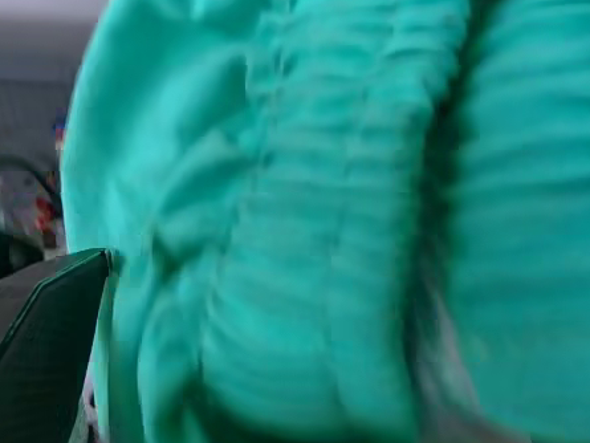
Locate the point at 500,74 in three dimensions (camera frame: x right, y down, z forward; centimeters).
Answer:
(2.7, -1.9, 6.9)

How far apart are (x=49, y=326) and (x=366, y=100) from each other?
55 mm

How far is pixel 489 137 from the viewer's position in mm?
68

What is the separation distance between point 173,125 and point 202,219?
0.082 feet

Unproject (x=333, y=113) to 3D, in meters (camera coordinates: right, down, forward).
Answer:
(0.005, -0.015, 0.074)

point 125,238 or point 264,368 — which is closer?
point 264,368

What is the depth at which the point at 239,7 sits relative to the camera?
9.9 cm

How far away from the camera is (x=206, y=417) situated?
7.4 centimetres

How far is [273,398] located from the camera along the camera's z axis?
0.068 metres

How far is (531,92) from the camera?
0.067 m

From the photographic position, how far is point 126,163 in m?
0.106

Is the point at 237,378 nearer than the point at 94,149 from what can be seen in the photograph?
Yes

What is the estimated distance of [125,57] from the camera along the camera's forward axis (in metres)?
0.104

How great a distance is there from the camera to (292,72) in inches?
3.25

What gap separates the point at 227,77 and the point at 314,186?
1.39 inches

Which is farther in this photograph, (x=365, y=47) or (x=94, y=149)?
(x=94, y=149)

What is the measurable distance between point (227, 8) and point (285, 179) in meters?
0.045

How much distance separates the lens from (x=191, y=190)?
0.287 ft

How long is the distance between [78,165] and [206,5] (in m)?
0.043

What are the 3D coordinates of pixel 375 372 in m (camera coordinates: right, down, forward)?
(0.010, 0.019, 0.066)
